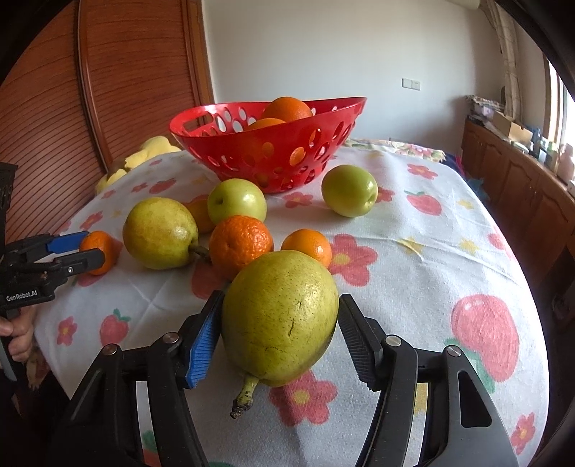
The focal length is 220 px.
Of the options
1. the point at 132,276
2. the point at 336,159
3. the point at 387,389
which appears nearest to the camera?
the point at 387,389

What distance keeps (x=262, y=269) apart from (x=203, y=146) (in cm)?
14.3

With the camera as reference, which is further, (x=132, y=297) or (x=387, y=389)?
(x=132, y=297)

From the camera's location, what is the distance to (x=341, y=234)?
19.0 cm

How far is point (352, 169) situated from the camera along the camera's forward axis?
0.616ft

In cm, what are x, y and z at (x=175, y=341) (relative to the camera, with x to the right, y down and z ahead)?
(-4.0, 3.9, 7.0)

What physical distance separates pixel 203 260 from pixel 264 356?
0.121m

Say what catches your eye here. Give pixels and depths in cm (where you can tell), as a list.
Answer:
- large yellow-green pear (280, 316): 8.1 cm
- red perforated basket (272, 151): 18.1 cm
- wooden cabinet (521, 180)

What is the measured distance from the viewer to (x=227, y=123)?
0.317 meters

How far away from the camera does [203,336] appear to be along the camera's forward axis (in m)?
0.079

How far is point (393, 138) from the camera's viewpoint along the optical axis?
172.6 cm

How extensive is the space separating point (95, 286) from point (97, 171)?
817 millimetres

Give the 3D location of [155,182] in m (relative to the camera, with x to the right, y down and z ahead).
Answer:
(-0.221, -0.096, 0.332)

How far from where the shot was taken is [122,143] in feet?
2.310

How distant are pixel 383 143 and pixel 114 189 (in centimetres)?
132.7

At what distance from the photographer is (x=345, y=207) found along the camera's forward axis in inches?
7.45

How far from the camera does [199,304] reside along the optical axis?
146 millimetres

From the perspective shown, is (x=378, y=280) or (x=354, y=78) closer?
(x=378, y=280)
